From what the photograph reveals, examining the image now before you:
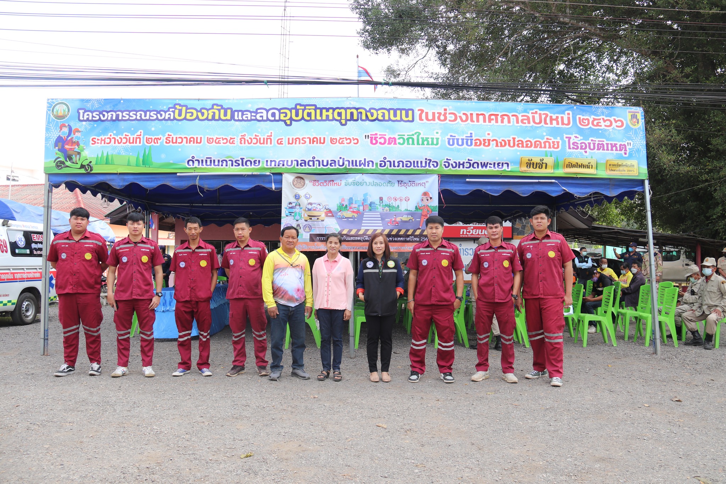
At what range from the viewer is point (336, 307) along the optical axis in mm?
5301

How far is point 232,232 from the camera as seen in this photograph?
572 inches

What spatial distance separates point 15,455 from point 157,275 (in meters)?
2.54

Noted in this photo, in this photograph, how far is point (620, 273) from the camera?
17.6 metres

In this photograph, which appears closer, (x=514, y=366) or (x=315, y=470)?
(x=315, y=470)

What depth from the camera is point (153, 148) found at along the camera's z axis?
21.4ft

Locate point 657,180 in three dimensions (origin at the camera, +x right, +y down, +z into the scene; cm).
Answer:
(1007, -210, 1628)

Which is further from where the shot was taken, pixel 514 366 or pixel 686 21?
pixel 686 21

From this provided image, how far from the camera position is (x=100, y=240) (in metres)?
5.69

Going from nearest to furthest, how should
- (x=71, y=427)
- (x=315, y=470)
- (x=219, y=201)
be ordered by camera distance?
(x=315, y=470)
(x=71, y=427)
(x=219, y=201)

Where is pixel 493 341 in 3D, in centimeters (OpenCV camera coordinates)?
(205, 157, 748)

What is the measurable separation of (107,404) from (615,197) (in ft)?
24.9

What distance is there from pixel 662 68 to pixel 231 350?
1493 centimetres

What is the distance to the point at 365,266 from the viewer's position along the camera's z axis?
5.43m

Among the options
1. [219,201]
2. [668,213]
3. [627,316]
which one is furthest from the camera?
[668,213]

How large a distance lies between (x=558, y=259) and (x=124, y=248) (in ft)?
16.2

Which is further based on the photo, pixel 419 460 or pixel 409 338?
pixel 409 338

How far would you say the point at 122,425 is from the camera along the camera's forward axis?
12.8 ft

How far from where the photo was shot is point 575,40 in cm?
1567

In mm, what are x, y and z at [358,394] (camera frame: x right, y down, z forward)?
(-49, 1559, 4863)

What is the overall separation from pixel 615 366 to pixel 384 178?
12.8 feet

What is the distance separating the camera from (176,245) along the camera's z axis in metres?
13.8

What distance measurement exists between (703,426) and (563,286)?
6.29 ft
